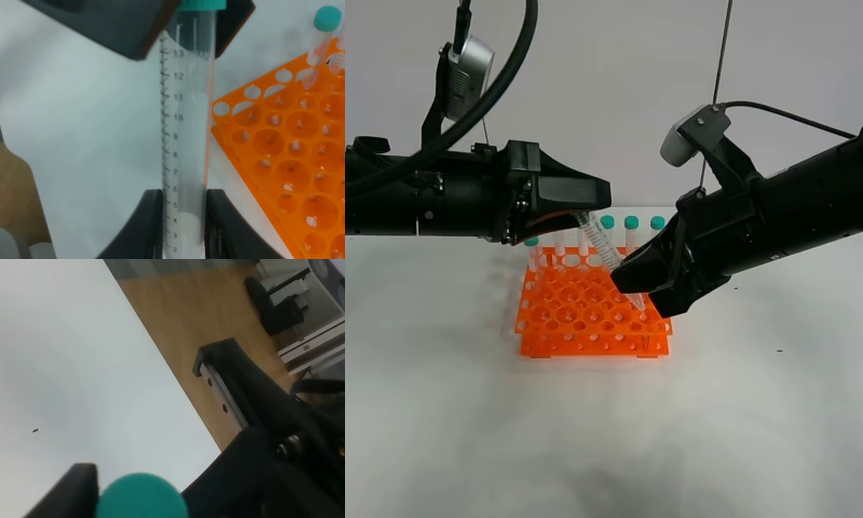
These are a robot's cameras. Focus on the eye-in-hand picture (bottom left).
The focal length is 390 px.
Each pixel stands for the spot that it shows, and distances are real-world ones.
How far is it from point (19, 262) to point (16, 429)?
0.21 m

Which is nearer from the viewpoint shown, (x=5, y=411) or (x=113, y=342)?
(x=5, y=411)

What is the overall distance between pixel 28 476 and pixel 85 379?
0.433 ft

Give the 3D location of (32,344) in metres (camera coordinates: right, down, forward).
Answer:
(-0.149, -0.047, 0.410)

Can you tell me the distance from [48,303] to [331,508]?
425mm

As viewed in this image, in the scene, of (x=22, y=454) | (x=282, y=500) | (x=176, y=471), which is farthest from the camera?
(x=176, y=471)

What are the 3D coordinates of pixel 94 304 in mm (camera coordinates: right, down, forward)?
(-106, -112, 513)

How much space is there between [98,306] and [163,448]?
8.19 inches

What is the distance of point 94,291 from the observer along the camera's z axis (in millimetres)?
526

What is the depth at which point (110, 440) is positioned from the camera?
429 mm

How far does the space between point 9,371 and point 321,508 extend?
1.139 feet

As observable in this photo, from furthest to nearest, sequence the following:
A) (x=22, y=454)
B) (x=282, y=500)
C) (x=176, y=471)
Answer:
1. (x=176, y=471)
2. (x=22, y=454)
3. (x=282, y=500)

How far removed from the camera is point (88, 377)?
44.6 centimetres

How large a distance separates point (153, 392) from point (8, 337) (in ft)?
0.65

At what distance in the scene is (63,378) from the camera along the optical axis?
42.1 cm

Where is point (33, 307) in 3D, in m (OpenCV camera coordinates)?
(-0.158, -0.092, 0.433)

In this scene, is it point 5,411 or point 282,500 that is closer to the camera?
point 282,500

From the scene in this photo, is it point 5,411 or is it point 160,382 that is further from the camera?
point 160,382

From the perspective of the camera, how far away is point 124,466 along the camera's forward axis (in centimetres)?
43.1

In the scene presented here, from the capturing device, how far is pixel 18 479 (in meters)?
0.34

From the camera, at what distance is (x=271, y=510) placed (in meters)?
0.11

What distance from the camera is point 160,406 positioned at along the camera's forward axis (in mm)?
517

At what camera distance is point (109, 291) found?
21.65 inches
